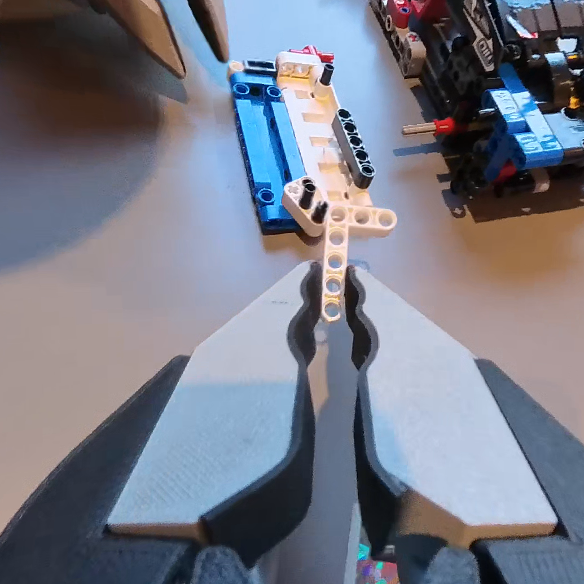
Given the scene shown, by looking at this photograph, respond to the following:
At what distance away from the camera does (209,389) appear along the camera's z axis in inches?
3.47

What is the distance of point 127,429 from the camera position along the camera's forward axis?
8.0cm

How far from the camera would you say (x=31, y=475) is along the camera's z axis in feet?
0.504

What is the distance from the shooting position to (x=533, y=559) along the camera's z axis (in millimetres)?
55

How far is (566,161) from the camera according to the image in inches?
6.50

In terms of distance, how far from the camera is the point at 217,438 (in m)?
0.077

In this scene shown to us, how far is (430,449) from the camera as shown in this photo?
72 millimetres

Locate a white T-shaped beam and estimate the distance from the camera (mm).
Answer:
(337, 242), 152 mm

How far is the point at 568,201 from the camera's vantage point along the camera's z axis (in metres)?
0.213
